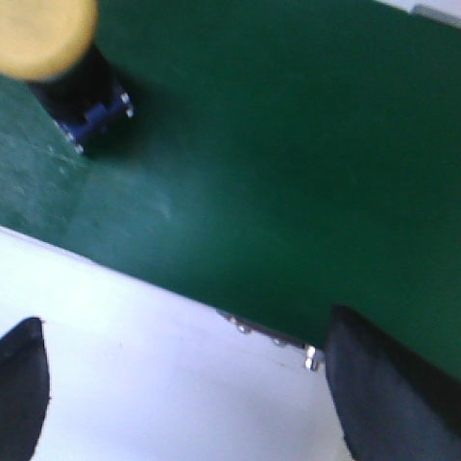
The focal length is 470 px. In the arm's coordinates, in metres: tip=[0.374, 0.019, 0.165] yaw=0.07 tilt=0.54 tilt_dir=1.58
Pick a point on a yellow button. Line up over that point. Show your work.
Yellow button: pixel (30, 40)
Going straight down, the gripper lands at: (184, 323)
Gap right in the image ~ -0.042 m
Gap up in the image ~ 0.082 m
Image right, in the arm's axes = (cos(yaw), sin(yaw)) = (cos(0.07), sin(0.07)) = (0.998, 0.070)
Image up, in the arm's axes = (-sin(yaw), cos(yaw)) = (-0.070, 0.998)
Move = gap right * image right + gap up * image up = -0.042 * (0.998, 0.070) + 0.082 * (-0.070, 0.998) = (-0.048, 0.079) m
Target = tip + move = (0.374, 0.019) + (-0.048, 0.079) = (0.326, 0.098) m
Length of the move = sqrt((-0.048)**2 + 0.079**2) = 0.092 m
Lined up before the move (within 0.02 m)? 0.092 >= 0.02, so no
